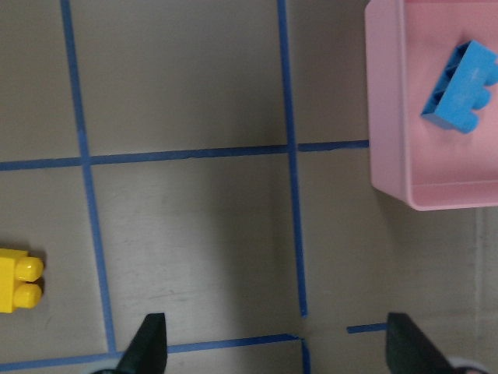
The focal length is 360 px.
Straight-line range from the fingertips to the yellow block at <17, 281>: 36.3 cm.
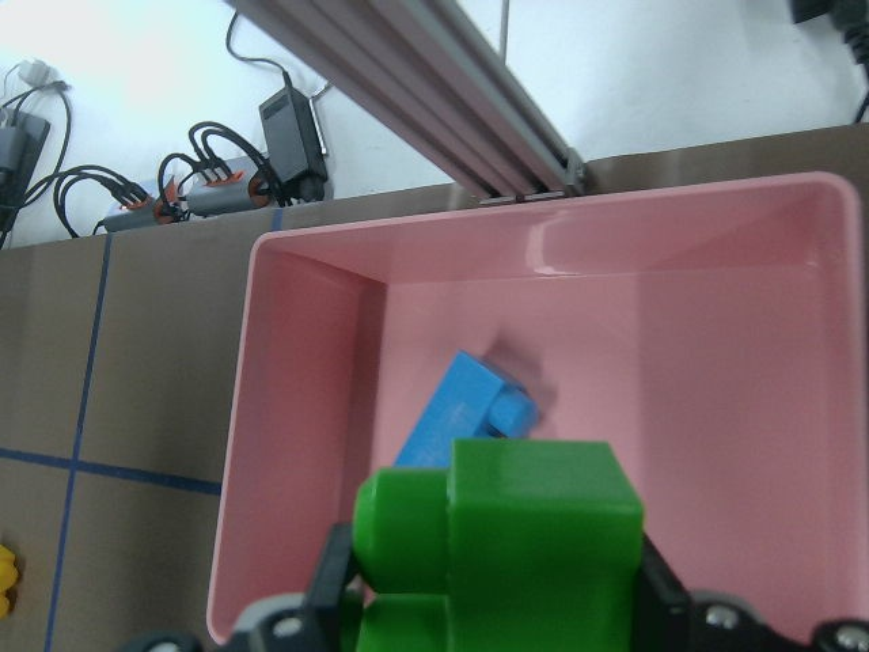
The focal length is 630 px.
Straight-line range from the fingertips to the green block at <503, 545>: 4.9 cm.
